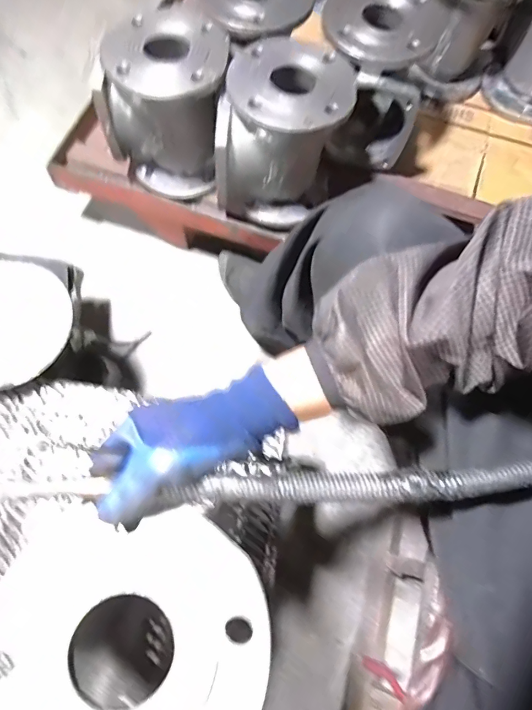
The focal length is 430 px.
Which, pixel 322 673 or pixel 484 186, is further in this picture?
pixel 484 186

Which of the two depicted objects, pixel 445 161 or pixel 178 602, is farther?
pixel 445 161

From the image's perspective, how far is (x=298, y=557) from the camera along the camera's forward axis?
0.65m

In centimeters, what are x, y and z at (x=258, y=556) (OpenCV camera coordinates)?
(-0.9, 22.2, 46.7)

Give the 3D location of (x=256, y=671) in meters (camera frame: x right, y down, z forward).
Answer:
(-0.006, 0.196, 0.261)

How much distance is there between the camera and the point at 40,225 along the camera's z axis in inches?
33.89

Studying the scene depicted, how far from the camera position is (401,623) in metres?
0.63

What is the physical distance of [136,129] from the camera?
2.179 feet

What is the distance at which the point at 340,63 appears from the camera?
0.62 metres

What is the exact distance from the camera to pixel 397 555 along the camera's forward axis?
0.62 meters

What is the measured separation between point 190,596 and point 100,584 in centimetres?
6.2

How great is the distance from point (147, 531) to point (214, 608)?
0.227ft

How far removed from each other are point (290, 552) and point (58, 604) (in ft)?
1.41

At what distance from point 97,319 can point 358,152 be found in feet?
1.87

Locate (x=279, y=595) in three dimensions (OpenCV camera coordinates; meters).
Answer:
(0.020, 0.362, 0.637)

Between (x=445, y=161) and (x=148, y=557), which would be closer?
(x=148, y=557)

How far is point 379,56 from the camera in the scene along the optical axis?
63.6 centimetres

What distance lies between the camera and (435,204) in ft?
2.63

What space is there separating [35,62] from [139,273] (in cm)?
64.1

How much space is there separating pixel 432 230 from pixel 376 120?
0.62 m

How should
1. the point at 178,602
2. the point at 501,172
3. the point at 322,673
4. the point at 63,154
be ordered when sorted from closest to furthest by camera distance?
the point at 178,602 < the point at 322,673 < the point at 63,154 < the point at 501,172

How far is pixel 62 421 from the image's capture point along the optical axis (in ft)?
1.69

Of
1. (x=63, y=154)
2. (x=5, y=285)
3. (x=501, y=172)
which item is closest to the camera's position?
(x=5, y=285)
